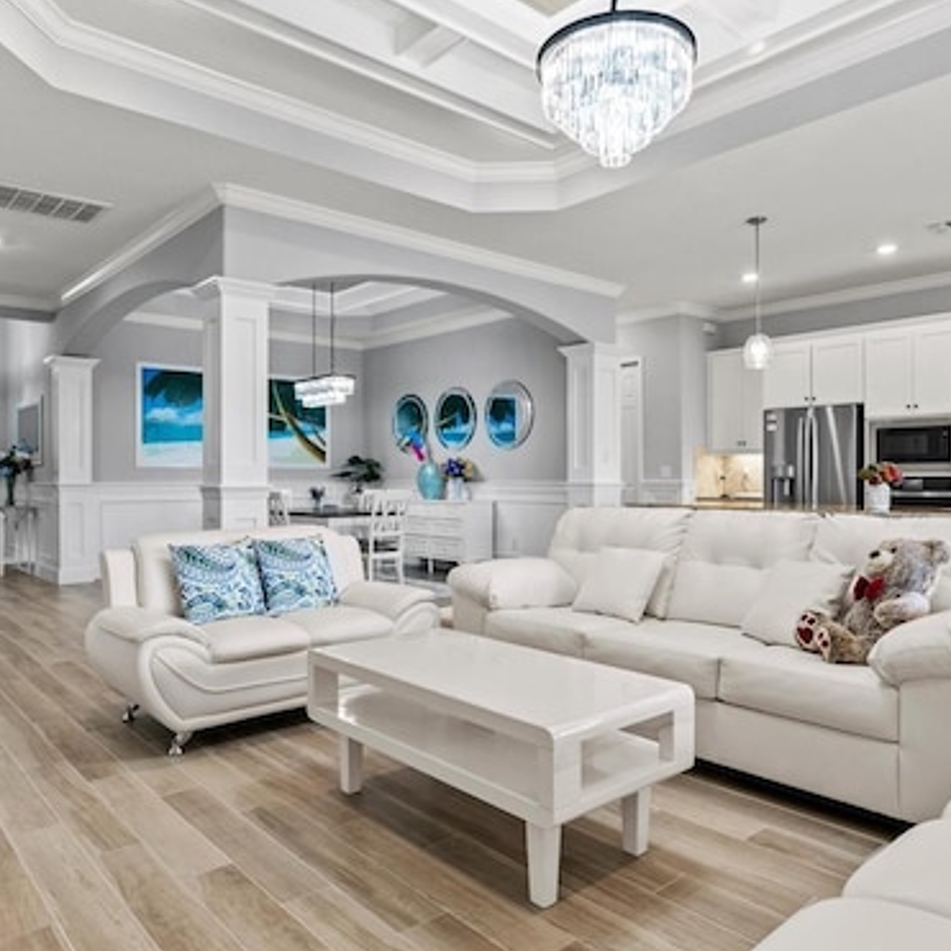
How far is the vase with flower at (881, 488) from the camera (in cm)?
495.7
